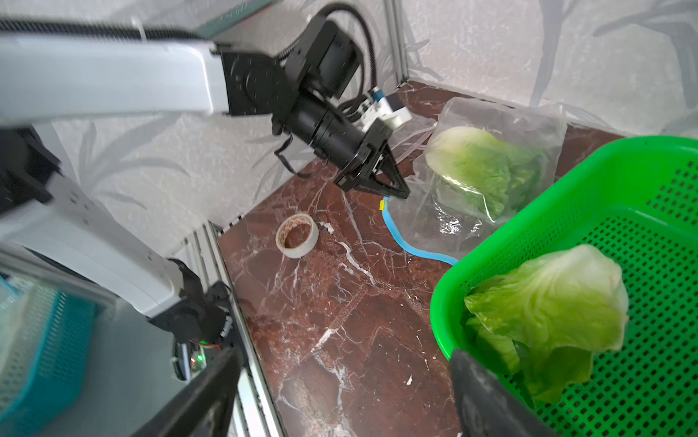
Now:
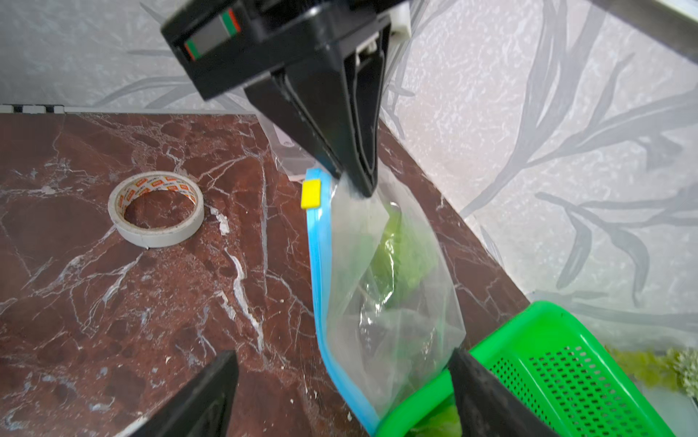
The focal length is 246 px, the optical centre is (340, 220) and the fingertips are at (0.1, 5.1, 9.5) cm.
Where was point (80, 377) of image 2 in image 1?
[298, 319]
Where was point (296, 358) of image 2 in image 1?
[397, 282]
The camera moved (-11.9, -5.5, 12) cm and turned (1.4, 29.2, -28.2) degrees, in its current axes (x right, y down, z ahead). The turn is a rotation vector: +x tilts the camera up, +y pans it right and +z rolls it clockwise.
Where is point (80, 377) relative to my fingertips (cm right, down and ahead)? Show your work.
Match in image 1: (298, 319)
Lens distortion: small
Without the rotation = (298, 319) rotated by (-1.4, -29.2, 28.2) degrees = (79, 280)
Disparity in y = 280 - 377 = -97 px
Pixels from centre = 280 - 220 = 60 px
Depth = (focal length × move down - pixels from centre × move ahead) / disparity = (246 × (-5.5) - 60 × 12) / (-97) = (-1353 - 720) / (-97) = -2073 / (-97) = 21.4 cm
Right of the camera ≈ -22.8 cm
Down from the camera ≈ 12.8 cm
Offset = (right, down, depth) - fingertips = (-22.8, 12.8, 21.4) - (0.1, 5.1, 9.5) = (-22.9, 7.7, 11.9) cm
Between the fingers? no
